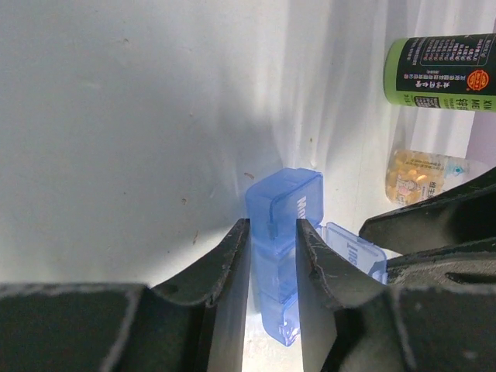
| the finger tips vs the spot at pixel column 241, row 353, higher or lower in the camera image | higher |
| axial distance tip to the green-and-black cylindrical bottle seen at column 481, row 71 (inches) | 4.1 |
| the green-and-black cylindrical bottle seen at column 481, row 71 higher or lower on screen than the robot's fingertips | higher |
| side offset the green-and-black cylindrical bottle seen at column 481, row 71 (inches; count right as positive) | +5.1 |
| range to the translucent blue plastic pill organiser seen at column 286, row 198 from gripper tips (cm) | 1.7 |
